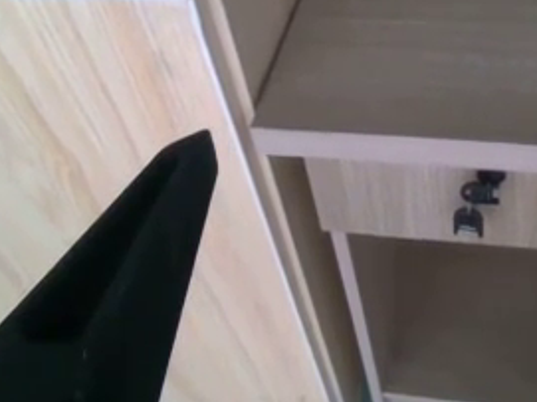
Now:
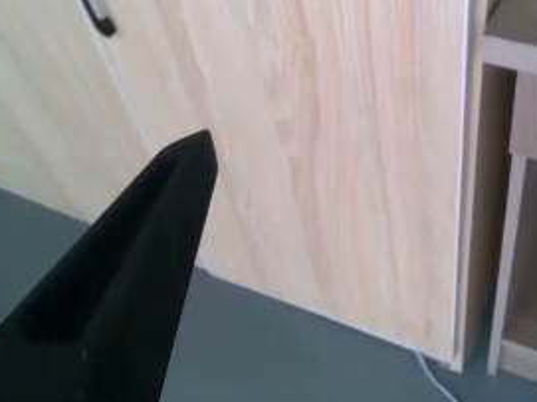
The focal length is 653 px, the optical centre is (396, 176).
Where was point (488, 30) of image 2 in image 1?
[257, 120]
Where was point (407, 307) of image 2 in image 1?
[274, 389]
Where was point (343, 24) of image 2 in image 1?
[99, 136]
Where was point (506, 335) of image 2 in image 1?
[385, 389]
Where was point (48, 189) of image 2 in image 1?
out of view
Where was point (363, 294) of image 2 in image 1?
[225, 384]
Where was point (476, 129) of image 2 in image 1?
[280, 216]
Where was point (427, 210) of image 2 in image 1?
[259, 299]
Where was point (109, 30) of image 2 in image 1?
out of view
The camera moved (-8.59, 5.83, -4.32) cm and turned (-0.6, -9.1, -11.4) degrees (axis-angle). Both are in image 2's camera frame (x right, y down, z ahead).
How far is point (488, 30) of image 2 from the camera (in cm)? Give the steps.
In image 1: (257, 120)
Lens distortion: small
Corrected for the turn = (257, 120) rotated by (0.6, 9.1, 11.4) degrees = (376, 99)
Disparity in x = 376 − 488 = -112 px
Pixels from centre = 376 − 396 = -20 px
Depth = (focal length × move right − pixels from centre × move ahead) ÷ disparity = (653 × (-8.59) − (-20) × (-4.32)) ÷ (-112) = (-5609.27 − 86.4) ÷ (-112) = -5695.67 ÷ (-112) = 50.9 cm
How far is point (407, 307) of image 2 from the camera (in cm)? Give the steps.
In image 1: (274, 389)
Lens distortion: small
Corrected for the turn = (274, 389) rotated by (0.6, 9.1, 11.4) degrees = (341, 360)
Disparity in x = 341 − 407 = -66 px
Pixels from centre = 341 − 396 = -55 px
Depth = (focal length × move right − pixels from centre × move ahead) ÷ disparity = (653 × (-8.59) − (-55) × (-4.32)) ÷ (-66) = (-5609.27 − 237.6) ÷ (-66) = -5846.87 ÷ (-66) = 88.6 cm
